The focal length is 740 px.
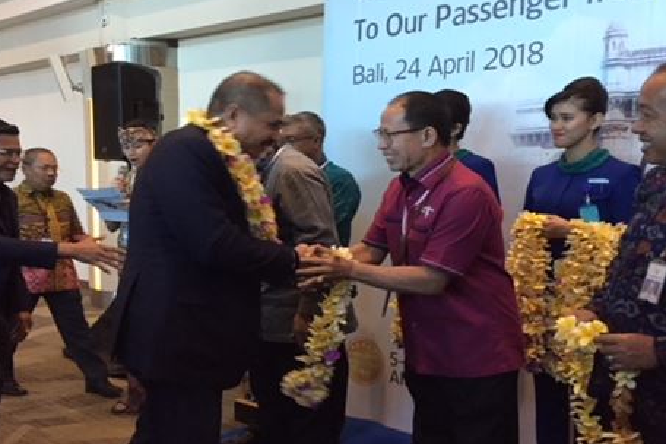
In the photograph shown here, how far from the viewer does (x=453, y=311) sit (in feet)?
7.51

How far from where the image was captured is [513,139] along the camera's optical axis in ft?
10.9

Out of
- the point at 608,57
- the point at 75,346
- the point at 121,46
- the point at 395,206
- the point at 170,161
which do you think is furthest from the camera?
the point at 121,46

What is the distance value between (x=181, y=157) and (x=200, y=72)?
4722mm

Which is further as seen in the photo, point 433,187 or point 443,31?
point 443,31

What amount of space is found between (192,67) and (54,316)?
281 centimetres

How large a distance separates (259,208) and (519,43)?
164 cm

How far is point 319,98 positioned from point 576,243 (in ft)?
10.4

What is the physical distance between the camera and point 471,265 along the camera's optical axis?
2288mm

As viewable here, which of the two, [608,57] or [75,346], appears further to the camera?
[75,346]

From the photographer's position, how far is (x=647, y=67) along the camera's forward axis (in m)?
2.91

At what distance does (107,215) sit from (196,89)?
2.83 meters

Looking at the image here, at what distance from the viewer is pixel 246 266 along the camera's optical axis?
2038mm

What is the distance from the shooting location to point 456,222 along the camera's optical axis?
2.20 metres

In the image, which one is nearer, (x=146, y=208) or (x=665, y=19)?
(x=146, y=208)

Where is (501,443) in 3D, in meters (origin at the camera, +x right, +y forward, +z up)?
(0.52, 2.32, -0.69)

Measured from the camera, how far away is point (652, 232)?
169 cm

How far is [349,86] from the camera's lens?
3823mm

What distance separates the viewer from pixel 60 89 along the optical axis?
794 cm

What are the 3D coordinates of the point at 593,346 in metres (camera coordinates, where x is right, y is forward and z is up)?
(0.61, 1.74, -0.29)

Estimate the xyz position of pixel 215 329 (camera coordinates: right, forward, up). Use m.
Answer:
(-0.33, 2.10, -0.31)

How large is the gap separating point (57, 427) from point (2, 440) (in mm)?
308

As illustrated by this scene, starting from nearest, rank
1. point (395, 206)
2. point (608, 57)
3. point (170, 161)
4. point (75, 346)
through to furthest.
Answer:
point (170, 161) < point (395, 206) < point (608, 57) < point (75, 346)
